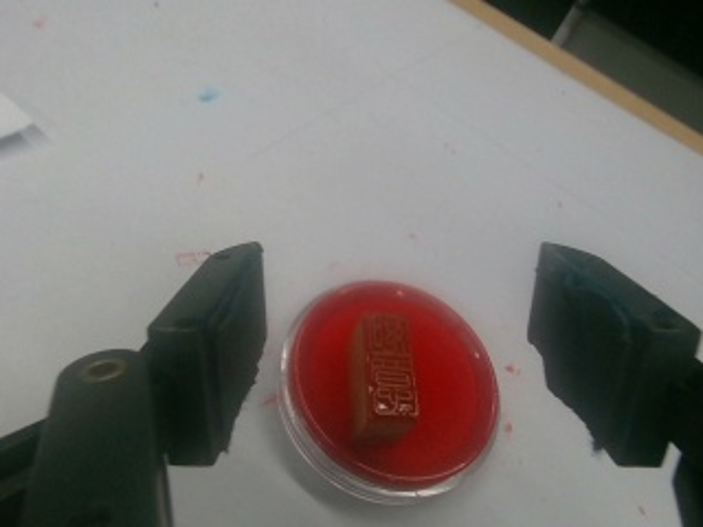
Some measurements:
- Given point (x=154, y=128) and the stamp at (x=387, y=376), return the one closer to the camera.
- The stamp at (x=387, y=376).
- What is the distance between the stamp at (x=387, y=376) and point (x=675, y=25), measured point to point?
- 158 cm.
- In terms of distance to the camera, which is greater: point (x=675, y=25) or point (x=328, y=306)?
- Point (x=675, y=25).
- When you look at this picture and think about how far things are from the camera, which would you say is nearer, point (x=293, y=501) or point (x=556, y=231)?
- Point (x=293, y=501).
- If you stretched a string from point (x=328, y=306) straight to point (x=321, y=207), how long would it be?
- 7 cm.
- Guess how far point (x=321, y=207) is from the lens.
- 23 cm.
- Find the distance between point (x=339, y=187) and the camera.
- 24 cm.
